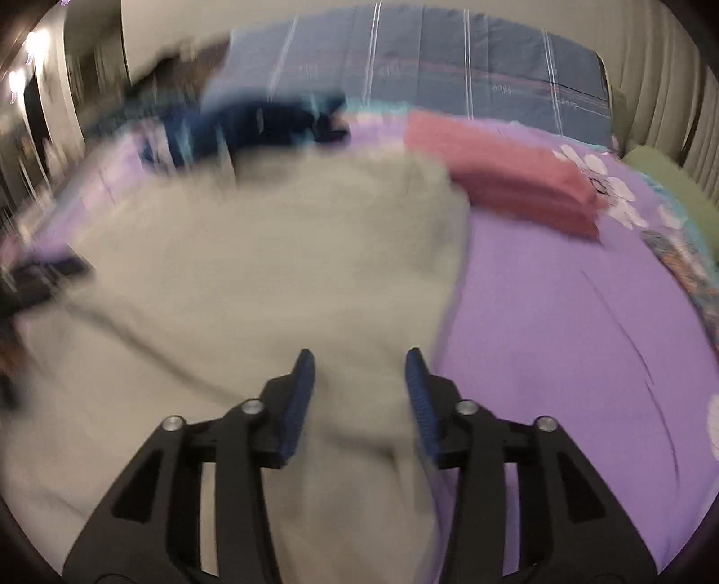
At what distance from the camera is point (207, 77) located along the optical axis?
0.768 metres

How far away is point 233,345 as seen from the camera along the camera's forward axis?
14.0cm

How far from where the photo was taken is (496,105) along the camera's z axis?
64.2cm

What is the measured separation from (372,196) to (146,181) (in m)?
0.443

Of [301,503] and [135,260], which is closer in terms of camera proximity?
[301,503]

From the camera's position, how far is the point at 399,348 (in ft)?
0.424

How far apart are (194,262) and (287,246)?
78 mm

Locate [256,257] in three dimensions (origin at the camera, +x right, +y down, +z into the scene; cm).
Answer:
(-7.4, -1.9, 18.6)

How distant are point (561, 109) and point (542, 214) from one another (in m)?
0.836

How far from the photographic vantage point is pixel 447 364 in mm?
118

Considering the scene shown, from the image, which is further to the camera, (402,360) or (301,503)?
(402,360)

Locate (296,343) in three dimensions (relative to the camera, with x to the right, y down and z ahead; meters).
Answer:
(-0.033, 0.031, 0.139)

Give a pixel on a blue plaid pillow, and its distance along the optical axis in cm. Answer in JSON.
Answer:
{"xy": [427, 68], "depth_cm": 63.9}

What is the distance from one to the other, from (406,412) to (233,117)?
0.971 feet

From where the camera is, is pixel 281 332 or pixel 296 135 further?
pixel 296 135

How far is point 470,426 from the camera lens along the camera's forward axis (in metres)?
0.068

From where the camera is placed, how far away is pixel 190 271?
18.3 cm

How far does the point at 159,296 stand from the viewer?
0.168 meters
